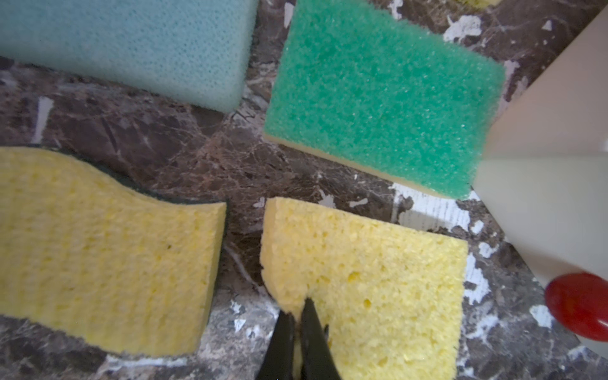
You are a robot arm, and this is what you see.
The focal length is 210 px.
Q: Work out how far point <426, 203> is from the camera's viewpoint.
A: 134 mm
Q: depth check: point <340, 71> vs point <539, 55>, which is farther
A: Point <539, 55>
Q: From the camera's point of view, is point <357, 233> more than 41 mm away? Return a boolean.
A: True
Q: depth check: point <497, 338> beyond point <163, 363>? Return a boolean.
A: True
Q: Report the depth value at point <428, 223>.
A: 136 mm
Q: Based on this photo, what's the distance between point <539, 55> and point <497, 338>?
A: 181 mm
